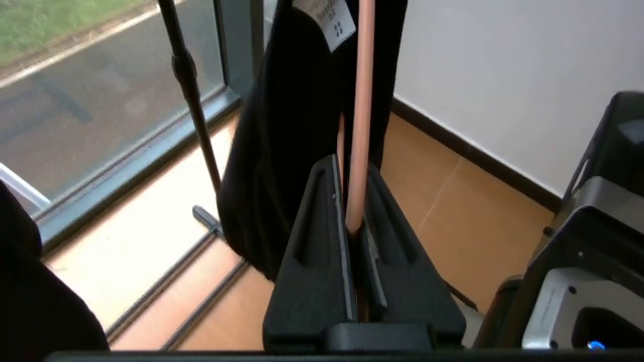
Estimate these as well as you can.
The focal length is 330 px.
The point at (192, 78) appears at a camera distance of 20.6 in.
